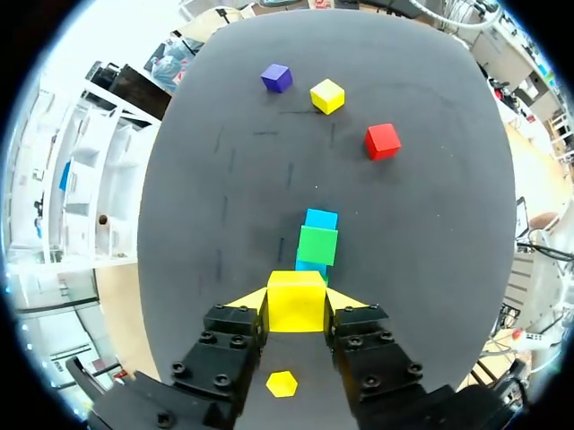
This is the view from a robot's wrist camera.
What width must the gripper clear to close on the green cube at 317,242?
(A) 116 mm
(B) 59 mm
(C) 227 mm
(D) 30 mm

(D) 30 mm

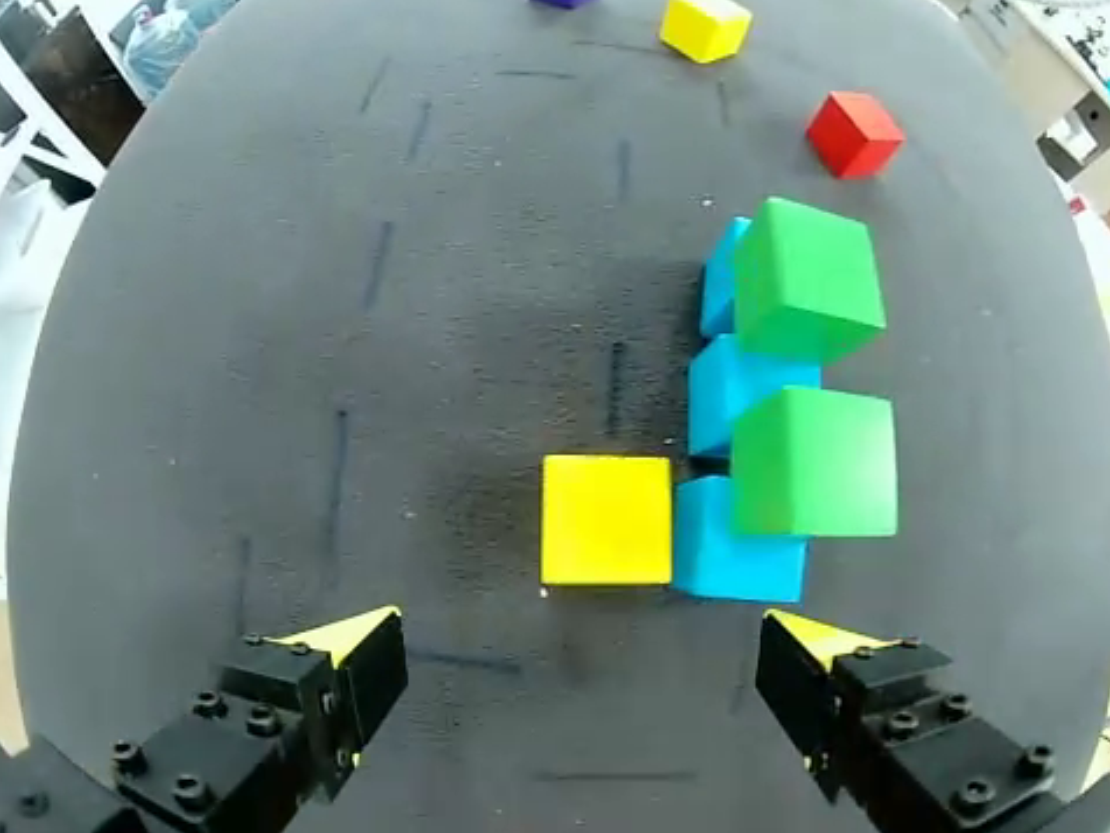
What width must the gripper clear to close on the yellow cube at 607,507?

30 mm

